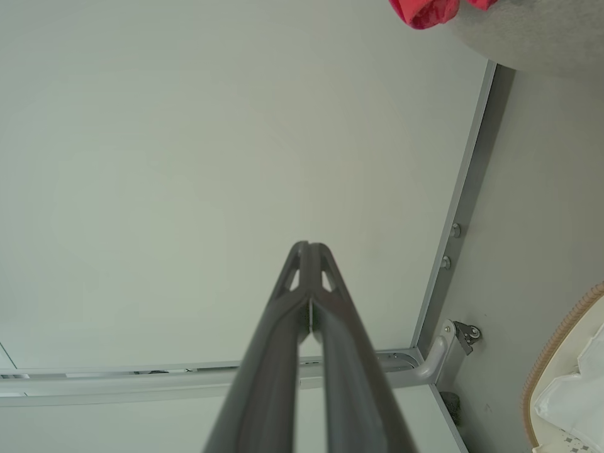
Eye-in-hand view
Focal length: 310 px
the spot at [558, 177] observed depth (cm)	52.0
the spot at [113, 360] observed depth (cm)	85.1
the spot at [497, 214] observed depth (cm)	67.3
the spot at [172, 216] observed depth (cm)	67.1
